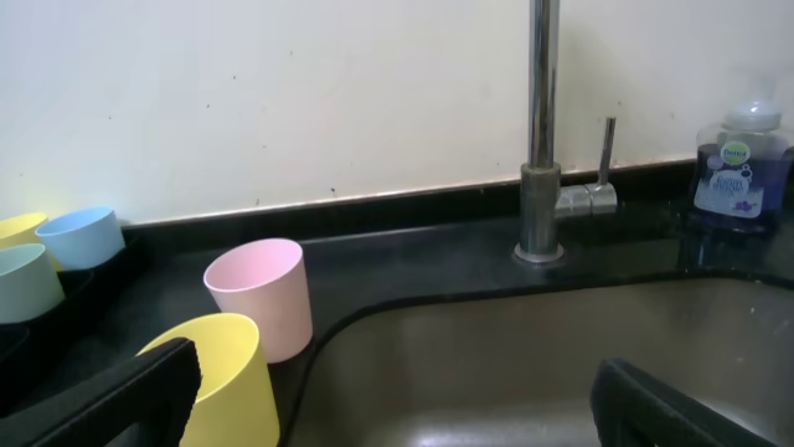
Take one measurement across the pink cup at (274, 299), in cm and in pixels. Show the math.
True size ≈ 10.2 cm
Opposite edges: (240, 246), (304, 346)
Apparent size = sqrt((304 - 240)^2 + (346 - 246)^2) = 119 px
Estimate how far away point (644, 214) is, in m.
0.458
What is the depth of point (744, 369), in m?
0.277
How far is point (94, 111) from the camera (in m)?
0.474
